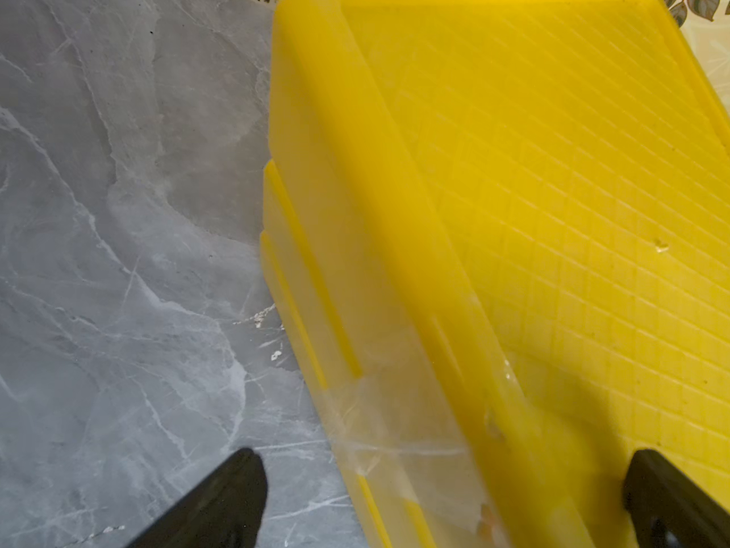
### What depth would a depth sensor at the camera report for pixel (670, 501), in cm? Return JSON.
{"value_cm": 6.7}

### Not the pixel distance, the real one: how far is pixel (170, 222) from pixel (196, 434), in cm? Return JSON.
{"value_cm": 13.5}

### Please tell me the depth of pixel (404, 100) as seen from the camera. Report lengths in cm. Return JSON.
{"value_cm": 10.4}

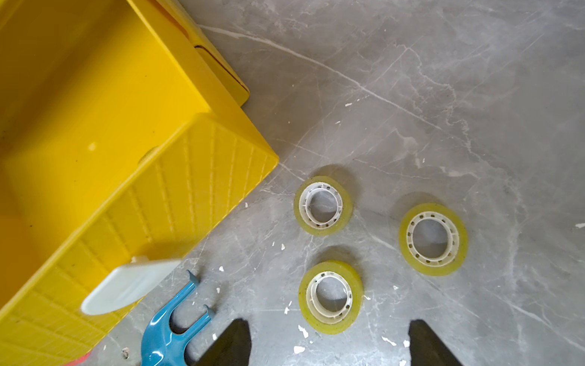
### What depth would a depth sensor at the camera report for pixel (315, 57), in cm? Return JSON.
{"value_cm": 24.3}

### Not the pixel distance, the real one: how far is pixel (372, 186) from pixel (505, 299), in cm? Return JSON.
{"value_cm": 11.8}

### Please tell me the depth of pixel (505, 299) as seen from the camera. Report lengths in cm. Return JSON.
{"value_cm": 15.5}

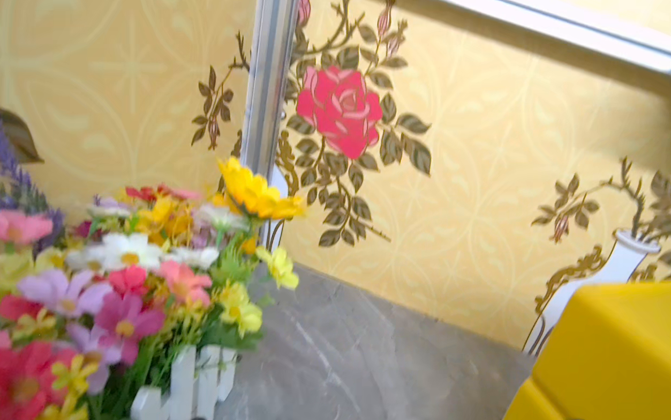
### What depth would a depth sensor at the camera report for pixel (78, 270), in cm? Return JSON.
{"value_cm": 20.2}

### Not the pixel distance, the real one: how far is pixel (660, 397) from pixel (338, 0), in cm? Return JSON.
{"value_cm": 49.7}

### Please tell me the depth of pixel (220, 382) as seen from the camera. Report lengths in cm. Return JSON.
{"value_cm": 33.4}

